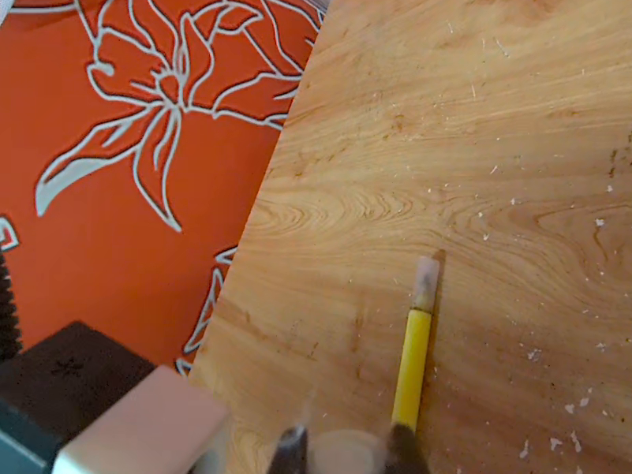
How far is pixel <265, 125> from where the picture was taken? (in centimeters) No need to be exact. About 79 cm.
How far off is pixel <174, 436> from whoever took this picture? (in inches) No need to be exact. 4 in, roughly.
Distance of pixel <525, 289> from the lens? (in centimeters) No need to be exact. The camera is 31 cm from pixel <525, 289>.
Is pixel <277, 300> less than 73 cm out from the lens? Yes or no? Yes.
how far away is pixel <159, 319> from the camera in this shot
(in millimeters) About 731 mm from the camera.
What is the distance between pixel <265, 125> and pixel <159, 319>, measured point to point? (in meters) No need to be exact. Just about 0.29 m.
